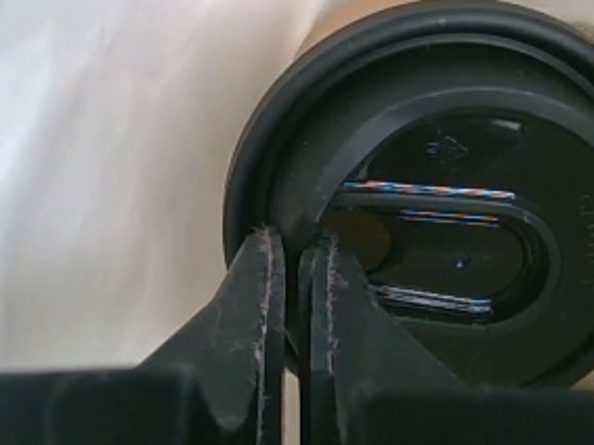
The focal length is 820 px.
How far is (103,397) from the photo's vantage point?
0.137ft

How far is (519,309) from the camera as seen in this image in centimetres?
15.8

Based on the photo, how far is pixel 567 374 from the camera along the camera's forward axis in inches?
6.54

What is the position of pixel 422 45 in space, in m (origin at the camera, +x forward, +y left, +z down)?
(0.145, -0.023, -0.032)

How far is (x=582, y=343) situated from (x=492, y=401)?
137mm

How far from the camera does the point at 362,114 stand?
0.139m

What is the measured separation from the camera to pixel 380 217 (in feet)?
0.496

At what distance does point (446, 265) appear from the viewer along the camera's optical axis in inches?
6.19

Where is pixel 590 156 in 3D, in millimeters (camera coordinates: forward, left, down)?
(144, -52, -12)

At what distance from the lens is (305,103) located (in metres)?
0.149

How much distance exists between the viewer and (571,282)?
6.14 inches

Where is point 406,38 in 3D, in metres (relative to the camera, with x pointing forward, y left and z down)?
(0.145, -0.020, -0.033)

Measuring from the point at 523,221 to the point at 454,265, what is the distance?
0.054 feet

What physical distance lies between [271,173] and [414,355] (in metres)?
0.068

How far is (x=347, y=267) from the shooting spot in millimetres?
129
